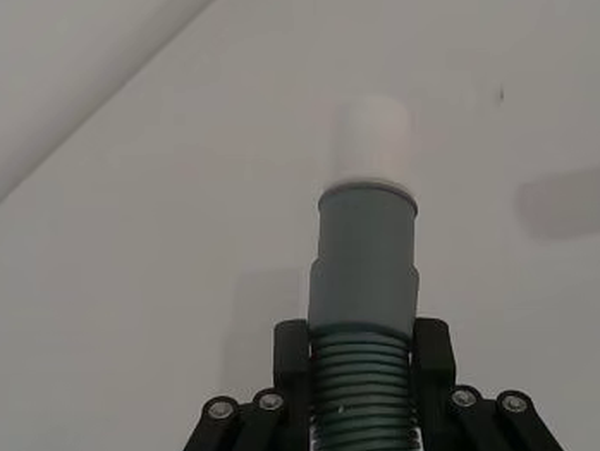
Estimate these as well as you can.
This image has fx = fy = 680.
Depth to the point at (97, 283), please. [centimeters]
28.8
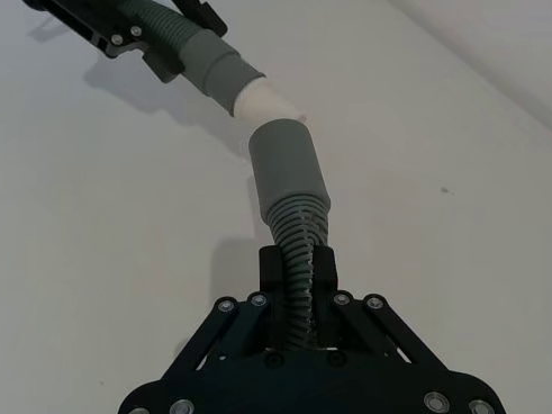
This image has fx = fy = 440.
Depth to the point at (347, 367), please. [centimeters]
11.0
